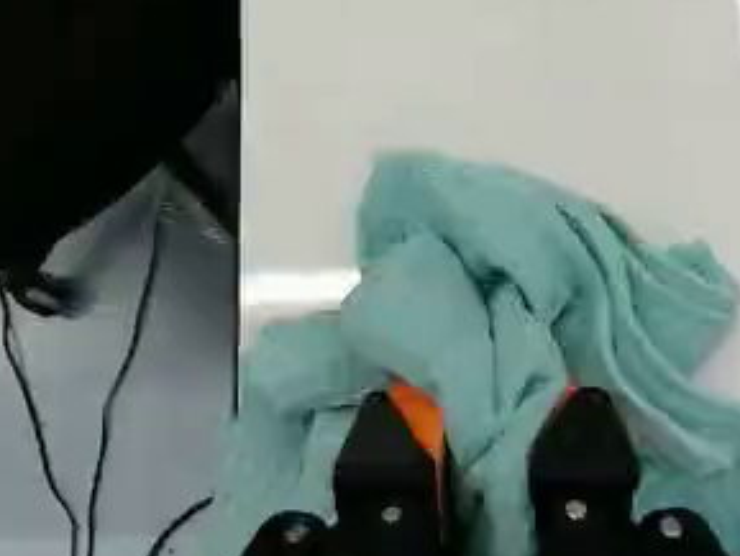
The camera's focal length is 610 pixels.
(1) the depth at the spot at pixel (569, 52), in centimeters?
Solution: 22.2
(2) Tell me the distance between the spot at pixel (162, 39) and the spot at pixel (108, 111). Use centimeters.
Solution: 7.3
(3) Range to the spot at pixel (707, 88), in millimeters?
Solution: 210
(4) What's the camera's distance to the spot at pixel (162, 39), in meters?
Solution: 0.526
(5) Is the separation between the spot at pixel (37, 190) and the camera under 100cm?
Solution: yes
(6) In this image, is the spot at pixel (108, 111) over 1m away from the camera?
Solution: no
